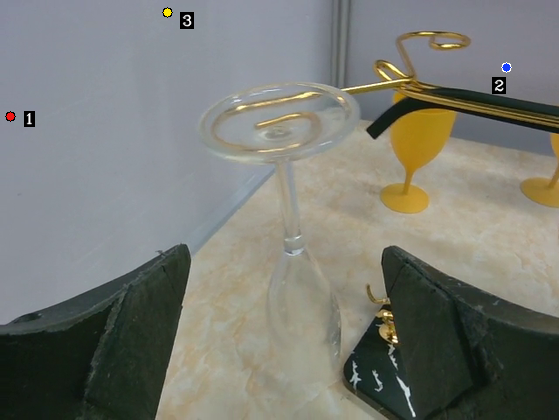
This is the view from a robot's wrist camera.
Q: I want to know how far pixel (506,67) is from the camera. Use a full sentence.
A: From where the picture was taken, pixel (506,67) is about 615 mm away.
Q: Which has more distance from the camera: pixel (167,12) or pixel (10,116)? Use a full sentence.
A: Of pixel (10,116) and pixel (167,12), the one farther from the camera is pixel (167,12).
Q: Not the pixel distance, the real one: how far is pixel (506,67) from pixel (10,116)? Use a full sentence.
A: distance from pixel (506,67) to pixel (10,116) is roughly 738 mm
